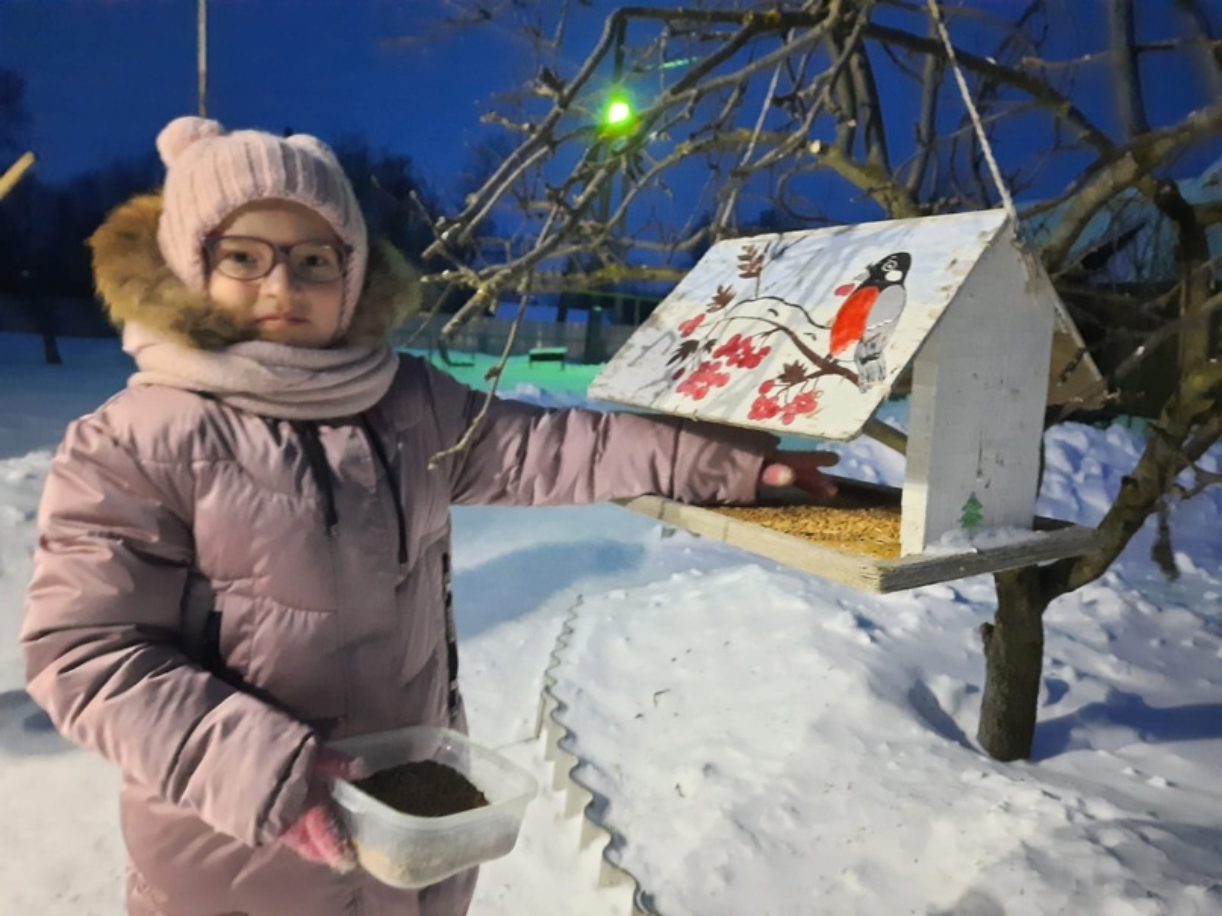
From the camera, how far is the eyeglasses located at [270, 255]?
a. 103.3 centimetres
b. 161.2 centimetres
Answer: a.
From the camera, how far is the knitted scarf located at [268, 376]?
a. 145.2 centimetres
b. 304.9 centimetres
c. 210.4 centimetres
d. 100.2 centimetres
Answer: d.
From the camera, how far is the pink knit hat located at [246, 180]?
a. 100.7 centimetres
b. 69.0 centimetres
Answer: a.
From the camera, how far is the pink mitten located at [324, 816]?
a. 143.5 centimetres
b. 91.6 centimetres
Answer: b.
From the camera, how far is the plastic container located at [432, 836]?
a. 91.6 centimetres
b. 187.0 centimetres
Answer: a.
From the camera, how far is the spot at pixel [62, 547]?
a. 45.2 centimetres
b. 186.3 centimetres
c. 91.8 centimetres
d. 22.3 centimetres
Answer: c.
